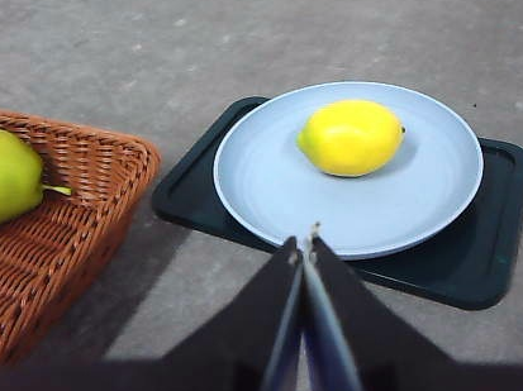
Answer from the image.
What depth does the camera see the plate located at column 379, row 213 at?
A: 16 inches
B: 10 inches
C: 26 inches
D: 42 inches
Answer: A
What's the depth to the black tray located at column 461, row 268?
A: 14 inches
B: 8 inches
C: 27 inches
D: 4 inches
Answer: A
